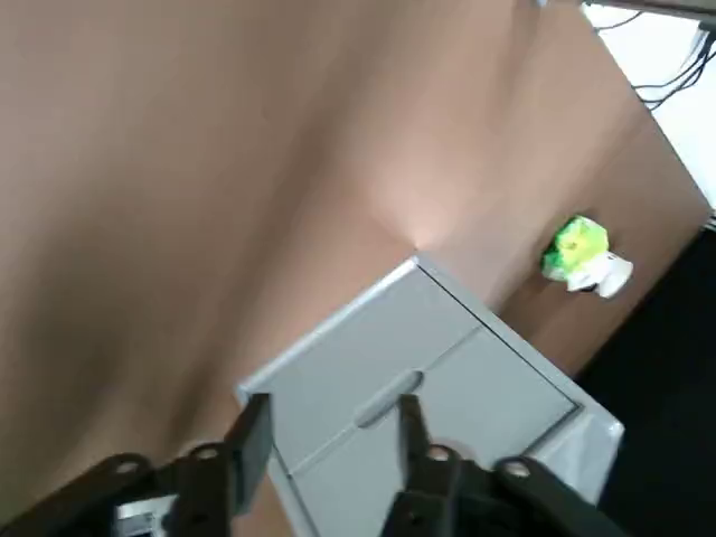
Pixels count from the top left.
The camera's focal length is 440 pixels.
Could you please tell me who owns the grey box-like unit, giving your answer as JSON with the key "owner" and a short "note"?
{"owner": null, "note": "The photo can't show who owns it."}

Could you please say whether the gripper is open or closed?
It is open.

Would you say the surface at (404,93) is behind the surface at (119,139), depth-wise, from the camera's view?
Yes.

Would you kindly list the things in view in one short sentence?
I can see a grey box-like unit, a small green, yellow and white object, a brown surface, some dark cables and black gripper fingers.

From where this photo was taken, how far away is the surface at (286,160) (m)?
About 0.470 metres.

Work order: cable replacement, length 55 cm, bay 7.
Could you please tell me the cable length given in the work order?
55 cm

Which is at less depth: the drawer located at (348,380) or the surface at (29,247)?
The surface at (29,247).

